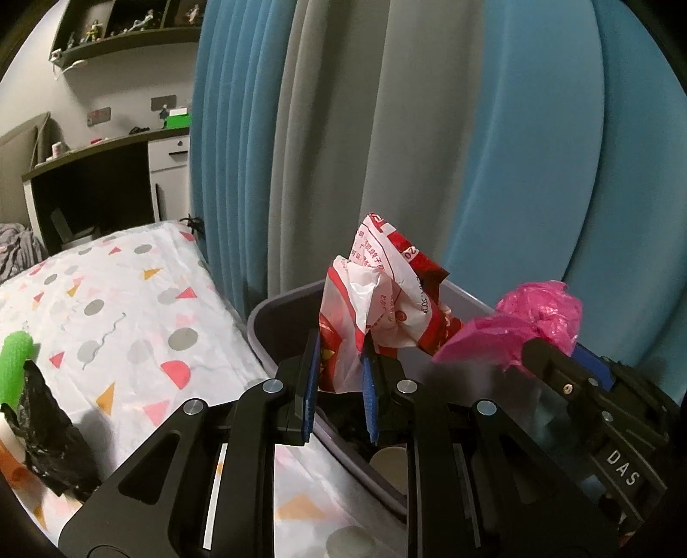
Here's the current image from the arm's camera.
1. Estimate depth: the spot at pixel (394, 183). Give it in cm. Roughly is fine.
About 29 centimetres from the camera.
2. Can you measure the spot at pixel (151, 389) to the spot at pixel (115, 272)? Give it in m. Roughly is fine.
That's roughly 0.22 metres.
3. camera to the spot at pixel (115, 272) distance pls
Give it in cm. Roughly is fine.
The depth is 28 centimetres.
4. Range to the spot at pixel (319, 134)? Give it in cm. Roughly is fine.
Looks like 30 centimetres.
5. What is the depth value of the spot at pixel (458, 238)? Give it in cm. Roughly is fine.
The camera is 28 centimetres from the spot at pixel (458, 238).
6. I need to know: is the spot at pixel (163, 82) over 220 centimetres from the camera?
No
